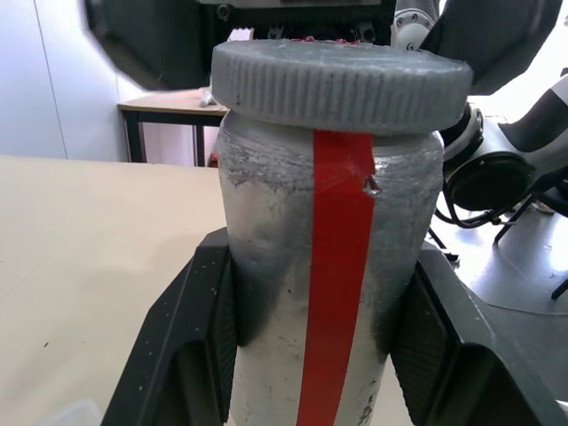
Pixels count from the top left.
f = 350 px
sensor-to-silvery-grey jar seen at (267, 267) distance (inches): 2.6
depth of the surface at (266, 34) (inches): 4.5
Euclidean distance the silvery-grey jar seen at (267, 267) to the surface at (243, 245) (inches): 0.3
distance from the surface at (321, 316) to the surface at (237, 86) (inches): 1.8
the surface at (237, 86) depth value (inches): 2.3
